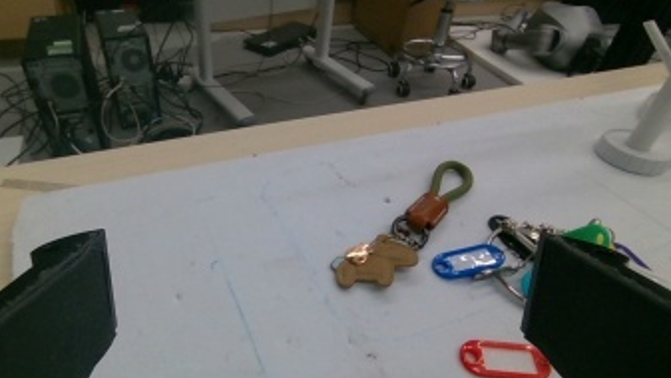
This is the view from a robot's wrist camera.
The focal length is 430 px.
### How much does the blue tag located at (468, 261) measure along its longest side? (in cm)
4.7

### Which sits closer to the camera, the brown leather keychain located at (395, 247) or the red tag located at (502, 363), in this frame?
red tag

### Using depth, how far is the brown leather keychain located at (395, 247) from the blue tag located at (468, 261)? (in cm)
5.0

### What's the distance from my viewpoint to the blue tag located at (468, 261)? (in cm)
28.9

